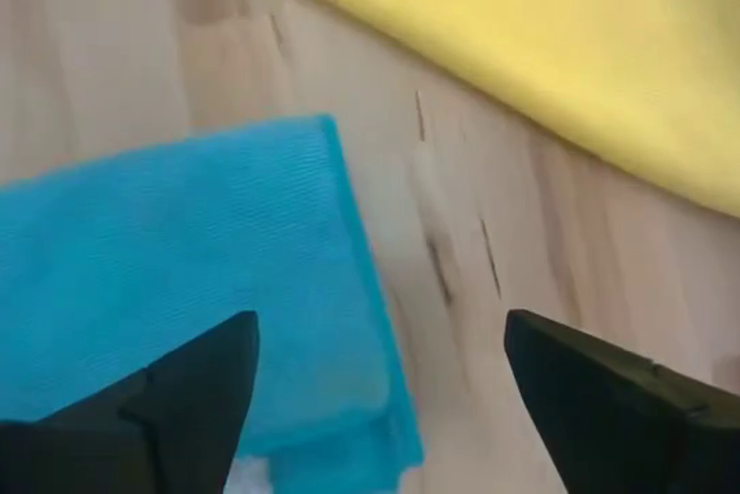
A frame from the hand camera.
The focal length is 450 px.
[request] Left/right offset of the light blue towel at [71, 268] with respect to the end effector? [mm]
[reply] 90 millimetres left
[request] Compute the lateral displacement of the yellow towel at [642, 76] from the center of the fingertips. [mm]
[reply] 102 millimetres right
[request] What's the remaining forward stroke to the yellow towel at [642, 76]? [mm]
[reply] about 82 millimetres
[request] Estimate the camera's range to the light blue towel at [71, 268]. [mm]
[reply] about 132 millimetres
